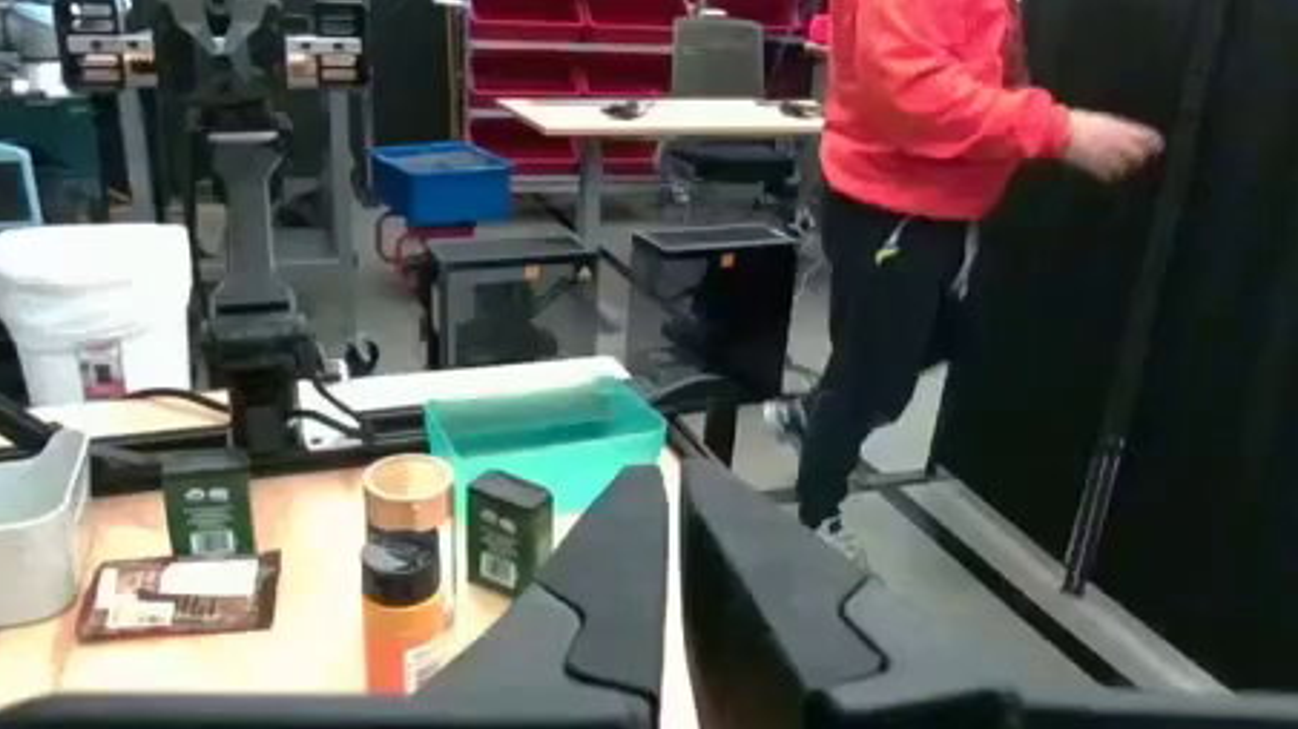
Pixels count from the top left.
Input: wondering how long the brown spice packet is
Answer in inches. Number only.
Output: 4.8
